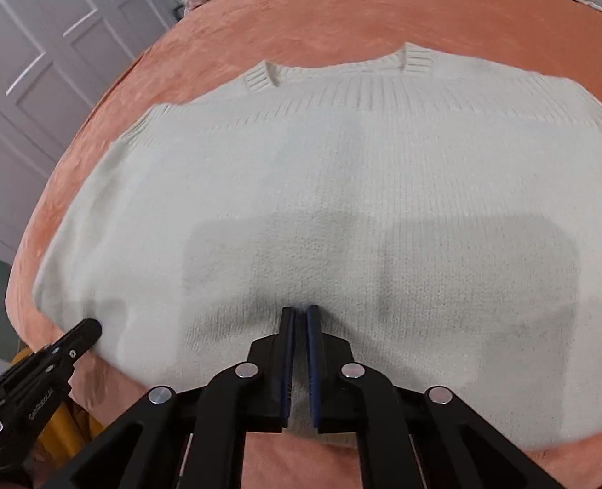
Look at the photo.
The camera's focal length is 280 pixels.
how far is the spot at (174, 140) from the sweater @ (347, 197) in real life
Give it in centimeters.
about 16.5 centimetres
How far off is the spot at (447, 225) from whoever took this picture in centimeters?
about 11.7 centimetres
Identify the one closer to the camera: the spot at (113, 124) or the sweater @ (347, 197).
the sweater @ (347, 197)
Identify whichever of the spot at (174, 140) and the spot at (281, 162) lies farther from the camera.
the spot at (174, 140)
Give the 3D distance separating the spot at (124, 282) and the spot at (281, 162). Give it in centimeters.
about 13.0 centimetres
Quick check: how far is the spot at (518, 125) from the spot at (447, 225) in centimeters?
about 10.0 centimetres
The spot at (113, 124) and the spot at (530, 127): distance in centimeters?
about 53.8 centimetres
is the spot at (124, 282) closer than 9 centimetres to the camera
no
